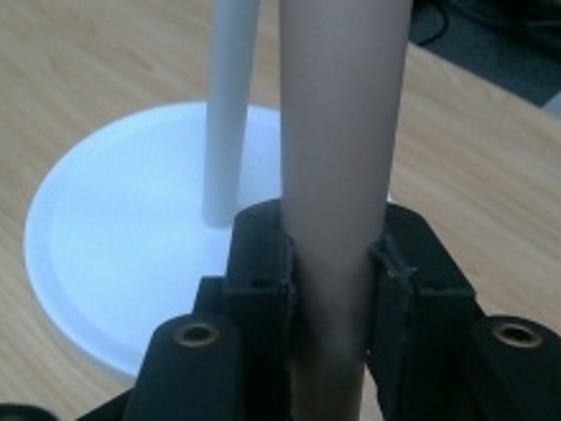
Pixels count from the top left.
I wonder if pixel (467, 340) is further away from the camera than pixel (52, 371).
no
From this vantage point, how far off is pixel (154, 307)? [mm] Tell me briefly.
That's 272 mm.
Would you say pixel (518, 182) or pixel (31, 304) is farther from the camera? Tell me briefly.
Pixel (518, 182) is the more distant one.
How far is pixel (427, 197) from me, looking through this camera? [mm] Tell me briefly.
About 362 mm from the camera.
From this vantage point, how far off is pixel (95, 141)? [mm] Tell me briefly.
Pixel (95, 141) sits about 346 mm away.
